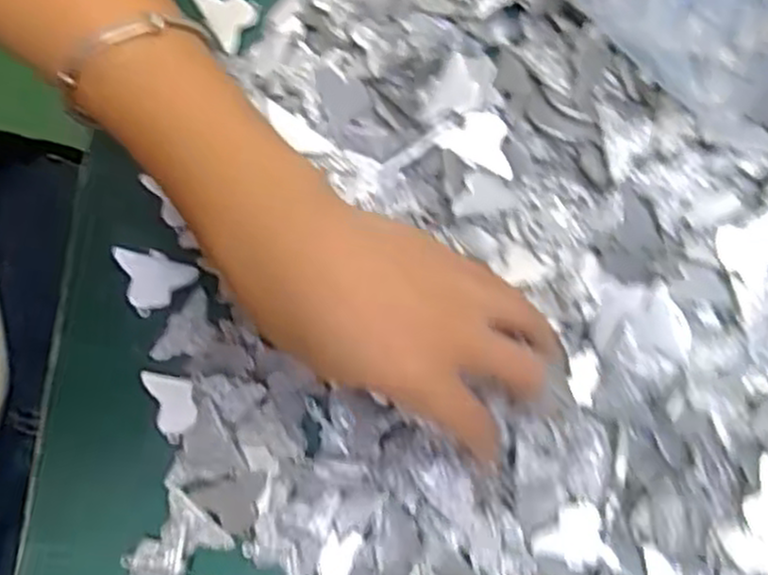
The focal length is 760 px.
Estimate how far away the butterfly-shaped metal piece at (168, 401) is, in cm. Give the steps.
Edge pixels: (151, 372), (174, 439)
Actual size ≈ 3.1 cm
Size in the image = sqrt((174 - 151)^2 + (439 - 372)^2) = 71 px
Depth = focal length * actual size / size in the image = 760 * 3.1 / 71 = 33.2 cm
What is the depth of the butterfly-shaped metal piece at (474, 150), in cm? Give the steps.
Edge pixels: (434, 140), (505, 140)
Actual size ≈ 3.2 cm
Size in the image = 505 - 434 = 71 px
Depth = focal length * actual size / size in the image = 760 * 3.2 / 71 = 34.3 cm
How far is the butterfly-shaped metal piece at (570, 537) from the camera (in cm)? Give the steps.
Edge pixels: (532, 552), (614, 552)
Actual size ≈ 3.5 cm
Size in the image = 614 - 532 = 82 px
Depth = focal length * actual size / size in the image = 760 * 3.5 / 82 = 32.4 cm
